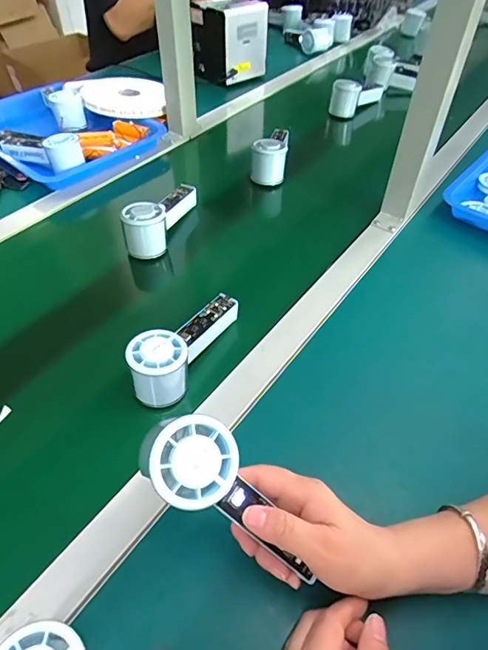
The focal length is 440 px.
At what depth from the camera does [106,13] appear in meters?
1.08

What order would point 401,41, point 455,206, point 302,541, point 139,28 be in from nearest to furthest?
1. point 302,541
2. point 455,206
3. point 139,28
4. point 401,41

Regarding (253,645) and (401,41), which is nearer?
(253,645)

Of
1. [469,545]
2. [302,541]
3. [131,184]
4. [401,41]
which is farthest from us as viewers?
[401,41]

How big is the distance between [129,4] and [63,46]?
141.4cm

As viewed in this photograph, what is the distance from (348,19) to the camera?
1.15m

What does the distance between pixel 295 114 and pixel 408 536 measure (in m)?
1.36

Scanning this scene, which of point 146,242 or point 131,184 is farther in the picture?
point 131,184

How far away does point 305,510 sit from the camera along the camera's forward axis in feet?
1.00

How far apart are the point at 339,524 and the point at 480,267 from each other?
480 millimetres

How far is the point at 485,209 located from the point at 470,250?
7.9 cm

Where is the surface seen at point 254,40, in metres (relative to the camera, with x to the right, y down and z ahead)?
(0.023, -0.616, 0.957)

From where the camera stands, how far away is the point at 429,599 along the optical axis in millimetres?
322

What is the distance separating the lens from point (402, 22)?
3.996ft

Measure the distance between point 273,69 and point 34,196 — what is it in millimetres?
840

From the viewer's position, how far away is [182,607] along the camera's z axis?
32.8 cm

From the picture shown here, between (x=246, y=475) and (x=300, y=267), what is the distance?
628 millimetres

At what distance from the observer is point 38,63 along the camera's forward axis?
2.16 meters

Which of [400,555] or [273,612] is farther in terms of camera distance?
[273,612]

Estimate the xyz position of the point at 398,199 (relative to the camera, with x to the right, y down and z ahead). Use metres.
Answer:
(0.224, -0.182, 0.644)

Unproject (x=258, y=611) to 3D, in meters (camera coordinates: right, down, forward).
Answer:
(0.011, 0.214, 0.330)

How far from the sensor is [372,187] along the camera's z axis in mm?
658

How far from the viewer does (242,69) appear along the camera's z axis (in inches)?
38.86
